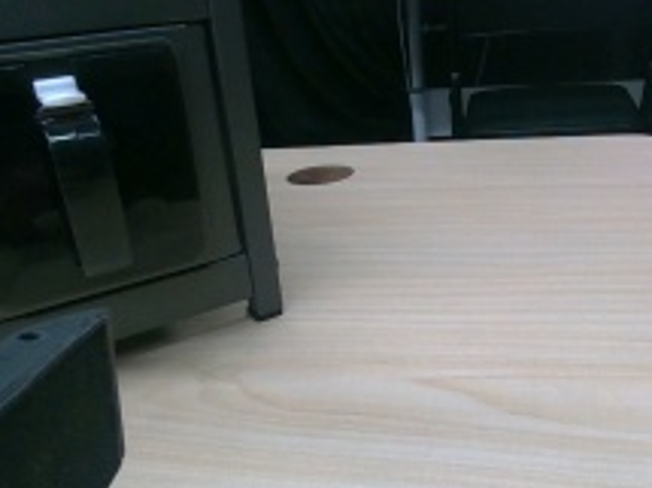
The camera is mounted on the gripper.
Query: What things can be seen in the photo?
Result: A dark box-like appliance with a shiny handle, a light wood-grain table with a round brown spot or hole, part of a black gripper, a dark chair and dark fabric are in view.
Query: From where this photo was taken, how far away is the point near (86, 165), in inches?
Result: 10.8 in
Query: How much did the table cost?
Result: The photo can't show how much the table cost, so it's not possible to tell.
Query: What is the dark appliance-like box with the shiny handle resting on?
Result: It is resting on a light wood-grain tabletop.
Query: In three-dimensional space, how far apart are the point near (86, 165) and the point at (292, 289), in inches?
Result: 6.3 in
